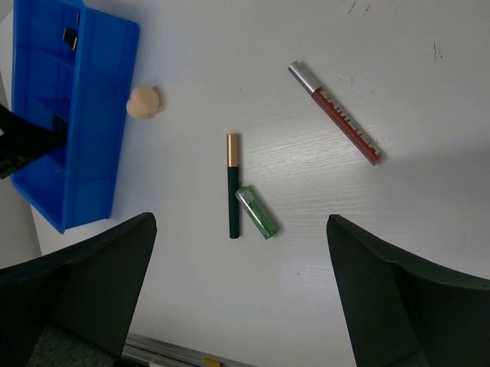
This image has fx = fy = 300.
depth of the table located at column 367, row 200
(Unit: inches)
About 11.6 in.
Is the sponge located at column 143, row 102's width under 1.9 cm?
No.
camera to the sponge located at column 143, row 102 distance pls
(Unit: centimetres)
41.2 cm.
